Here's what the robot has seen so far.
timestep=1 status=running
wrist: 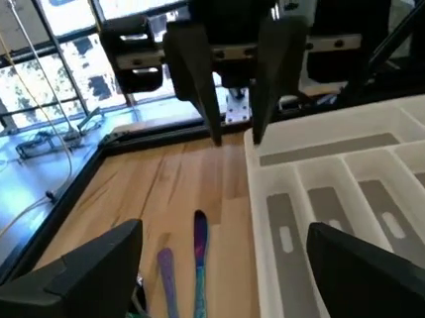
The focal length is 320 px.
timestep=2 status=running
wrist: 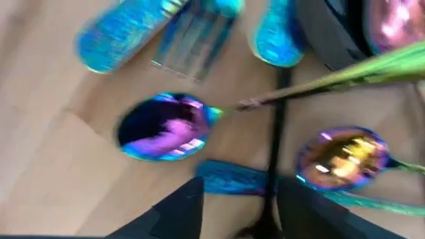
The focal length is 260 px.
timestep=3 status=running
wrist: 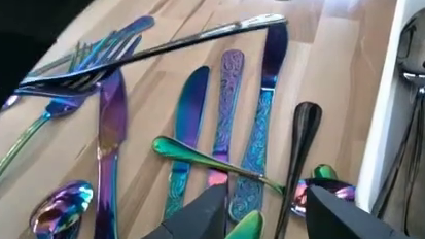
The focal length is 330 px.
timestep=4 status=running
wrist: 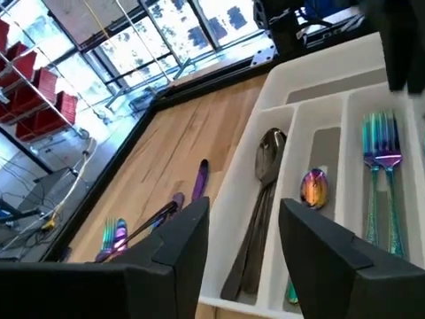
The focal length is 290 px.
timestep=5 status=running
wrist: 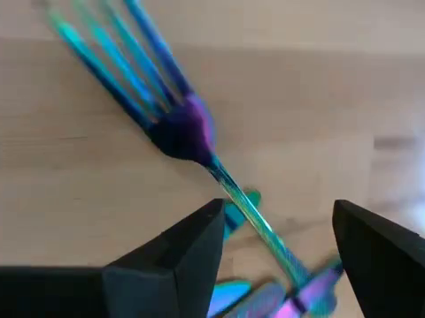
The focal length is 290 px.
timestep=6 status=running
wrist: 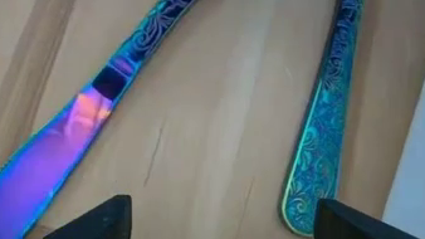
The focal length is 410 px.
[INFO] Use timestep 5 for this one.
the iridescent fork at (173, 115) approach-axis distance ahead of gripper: 0.01 metres
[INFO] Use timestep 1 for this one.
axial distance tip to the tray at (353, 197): 0.27 metres
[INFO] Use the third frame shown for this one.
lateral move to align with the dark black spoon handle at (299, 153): right by 0.03 metres
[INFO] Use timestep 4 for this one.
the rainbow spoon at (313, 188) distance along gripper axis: 0.17 metres
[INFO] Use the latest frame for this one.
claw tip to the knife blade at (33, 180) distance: 0.07 metres
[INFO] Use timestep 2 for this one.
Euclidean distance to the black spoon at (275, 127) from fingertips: 0.03 metres
